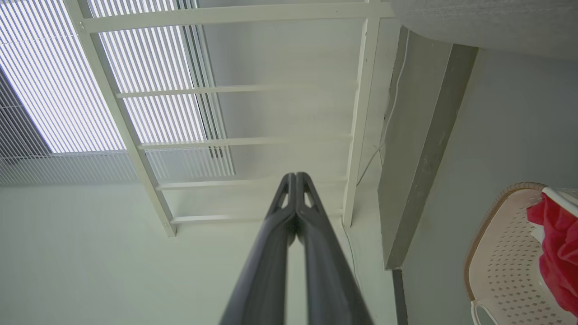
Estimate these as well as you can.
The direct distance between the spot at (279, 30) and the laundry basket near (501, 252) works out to 93 cm.
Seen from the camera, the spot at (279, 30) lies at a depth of 85 cm.
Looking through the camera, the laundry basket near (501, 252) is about 41 cm away.
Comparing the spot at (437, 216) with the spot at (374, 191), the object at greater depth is the spot at (374, 191).
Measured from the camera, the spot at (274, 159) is 112 cm away.
